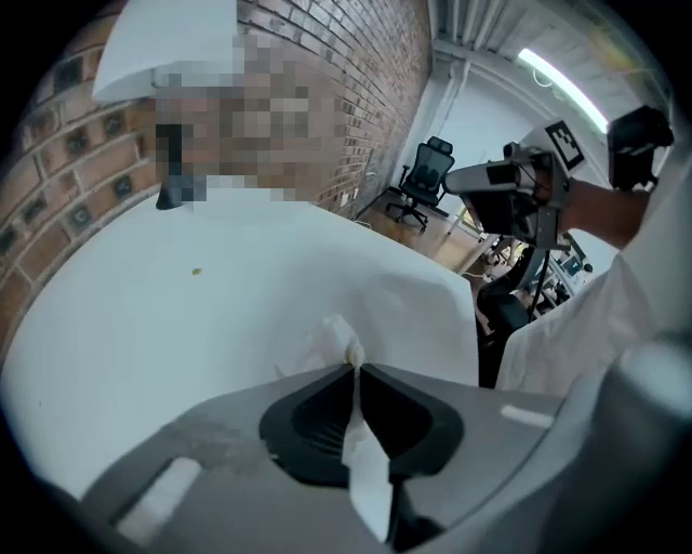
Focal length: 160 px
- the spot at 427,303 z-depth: 16.5 centimetres
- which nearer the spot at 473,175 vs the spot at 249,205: the spot at 473,175
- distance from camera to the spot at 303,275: 15.0 centimetres
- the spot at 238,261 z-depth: 14.2 centimetres
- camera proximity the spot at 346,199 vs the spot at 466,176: the spot at 466,176
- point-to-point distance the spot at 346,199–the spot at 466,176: 118.3 centimetres
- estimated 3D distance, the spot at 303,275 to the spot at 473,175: 21.0 centimetres
